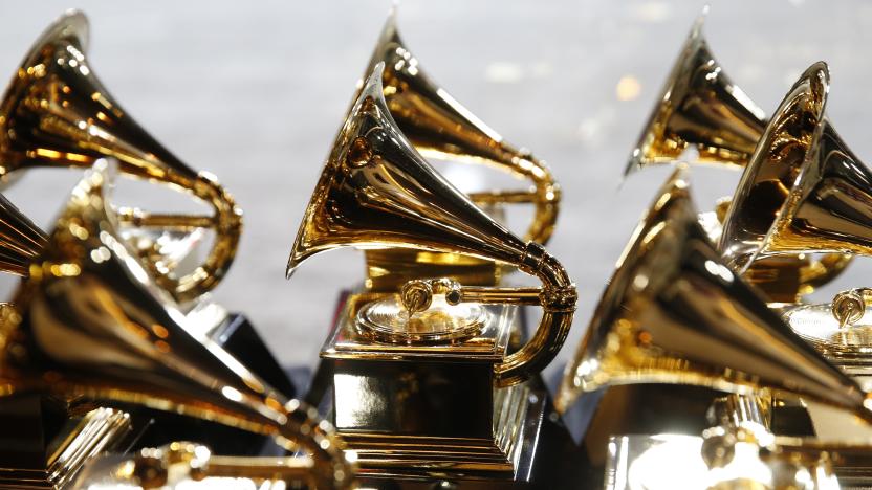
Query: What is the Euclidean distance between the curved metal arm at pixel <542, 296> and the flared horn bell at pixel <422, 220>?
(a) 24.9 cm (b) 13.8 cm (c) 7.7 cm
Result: c
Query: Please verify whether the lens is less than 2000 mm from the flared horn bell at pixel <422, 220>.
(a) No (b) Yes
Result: b
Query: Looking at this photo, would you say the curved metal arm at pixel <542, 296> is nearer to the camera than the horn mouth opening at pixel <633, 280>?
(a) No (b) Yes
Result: a
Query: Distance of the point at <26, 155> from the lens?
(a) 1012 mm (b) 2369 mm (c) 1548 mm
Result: a
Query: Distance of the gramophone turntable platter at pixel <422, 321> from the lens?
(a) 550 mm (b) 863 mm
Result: b
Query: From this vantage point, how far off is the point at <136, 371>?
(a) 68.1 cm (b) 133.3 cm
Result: a
